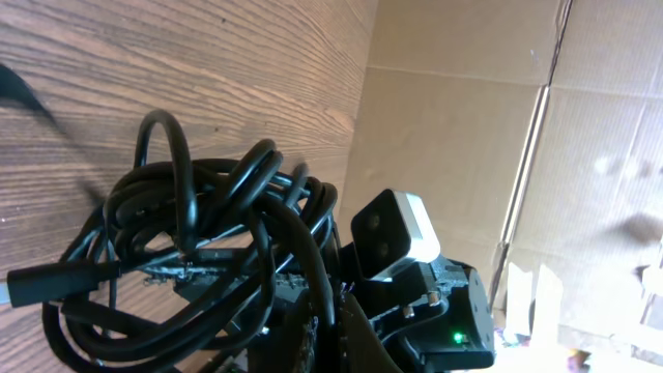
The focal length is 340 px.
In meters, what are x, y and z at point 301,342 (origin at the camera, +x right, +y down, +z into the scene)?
(-0.006, 0.029, 0.063)

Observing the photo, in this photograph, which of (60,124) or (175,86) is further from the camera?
(175,86)

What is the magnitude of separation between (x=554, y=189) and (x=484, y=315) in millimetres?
690

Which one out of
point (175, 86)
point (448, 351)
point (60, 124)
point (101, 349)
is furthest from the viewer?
point (175, 86)

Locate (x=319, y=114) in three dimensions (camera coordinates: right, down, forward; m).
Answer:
(-0.025, -0.138, 0.640)

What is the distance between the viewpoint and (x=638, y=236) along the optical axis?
75.6 centimetres

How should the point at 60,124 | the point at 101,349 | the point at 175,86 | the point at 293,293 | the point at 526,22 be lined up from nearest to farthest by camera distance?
1. the point at 101,349
2. the point at 293,293
3. the point at 60,124
4. the point at 175,86
5. the point at 526,22

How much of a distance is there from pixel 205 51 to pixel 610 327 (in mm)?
1033

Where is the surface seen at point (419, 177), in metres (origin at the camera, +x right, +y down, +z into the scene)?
(0.226, -0.025, 0.884)

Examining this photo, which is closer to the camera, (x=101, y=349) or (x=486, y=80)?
(x=101, y=349)

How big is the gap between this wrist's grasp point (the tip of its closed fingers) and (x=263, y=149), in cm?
5.8

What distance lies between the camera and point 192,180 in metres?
0.113

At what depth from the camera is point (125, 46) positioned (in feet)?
0.788

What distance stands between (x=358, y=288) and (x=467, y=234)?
0.741 meters

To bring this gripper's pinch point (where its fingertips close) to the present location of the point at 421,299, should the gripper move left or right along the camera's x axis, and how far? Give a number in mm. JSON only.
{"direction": "right", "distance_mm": 48}

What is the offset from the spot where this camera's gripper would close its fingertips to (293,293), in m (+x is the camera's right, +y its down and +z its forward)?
(-0.019, 0.022, 0.080)

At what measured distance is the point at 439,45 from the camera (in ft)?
2.730

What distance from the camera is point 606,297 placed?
0.791 meters

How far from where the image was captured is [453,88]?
834 mm

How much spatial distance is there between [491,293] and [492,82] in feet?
1.749

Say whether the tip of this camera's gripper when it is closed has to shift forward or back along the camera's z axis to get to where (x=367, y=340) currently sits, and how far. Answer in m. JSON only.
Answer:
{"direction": "back", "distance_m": 0.031}

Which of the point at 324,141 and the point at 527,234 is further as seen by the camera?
the point at 527,234

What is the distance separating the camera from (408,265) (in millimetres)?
181

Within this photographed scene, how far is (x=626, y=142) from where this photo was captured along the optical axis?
29.17 inches

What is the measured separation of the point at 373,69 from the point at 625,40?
55.1cm

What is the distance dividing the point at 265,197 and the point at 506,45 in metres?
0.874

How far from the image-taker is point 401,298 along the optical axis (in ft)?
0.610
